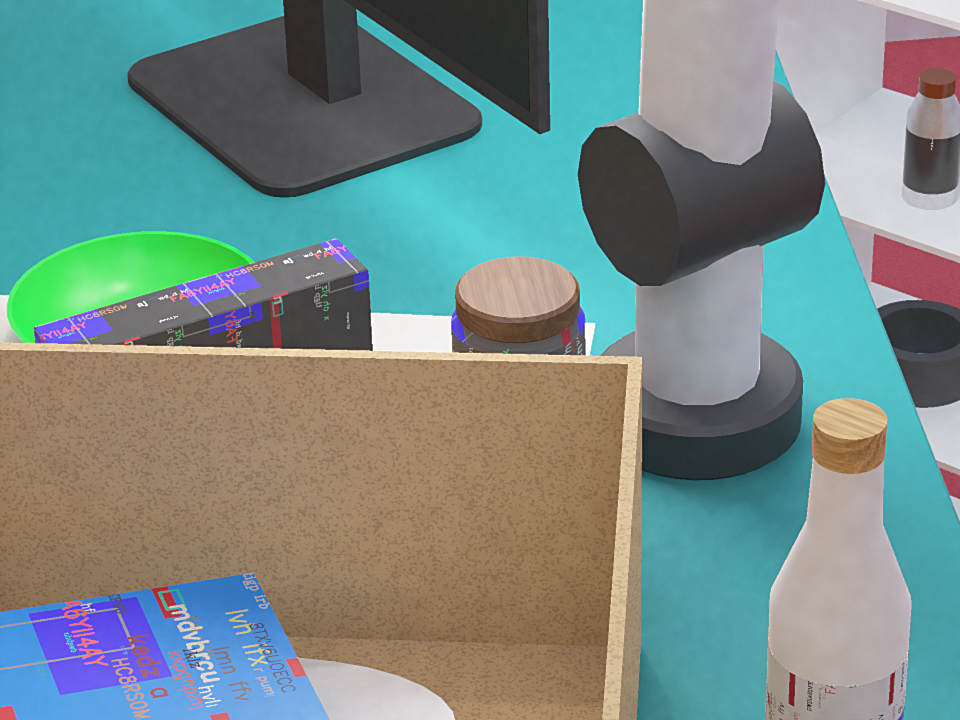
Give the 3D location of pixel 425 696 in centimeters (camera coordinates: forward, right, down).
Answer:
(129.9, -2.5, 15.6)

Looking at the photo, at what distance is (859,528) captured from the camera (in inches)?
45.37

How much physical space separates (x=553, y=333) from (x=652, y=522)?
142 mm

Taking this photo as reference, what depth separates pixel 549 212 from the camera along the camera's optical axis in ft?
5.747

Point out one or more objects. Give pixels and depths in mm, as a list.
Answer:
- bottle (841, 585): 1160 mm

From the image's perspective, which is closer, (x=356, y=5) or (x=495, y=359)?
(x=495, y=359)

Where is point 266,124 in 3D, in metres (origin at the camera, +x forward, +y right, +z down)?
(1.839, -0.141, -0.155)

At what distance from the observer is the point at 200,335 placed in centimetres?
148.9

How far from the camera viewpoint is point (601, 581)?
1.360 m

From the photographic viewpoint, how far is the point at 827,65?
2.427 m

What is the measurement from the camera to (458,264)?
1.701m

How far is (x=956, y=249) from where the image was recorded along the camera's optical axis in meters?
2.280

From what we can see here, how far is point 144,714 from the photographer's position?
4.042ft

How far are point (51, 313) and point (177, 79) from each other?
0.308 m

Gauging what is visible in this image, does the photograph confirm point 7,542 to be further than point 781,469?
No

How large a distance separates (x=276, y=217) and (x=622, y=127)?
38.8cm

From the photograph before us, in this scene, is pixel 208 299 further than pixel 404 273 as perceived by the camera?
No

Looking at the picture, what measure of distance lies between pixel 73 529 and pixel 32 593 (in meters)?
0.048
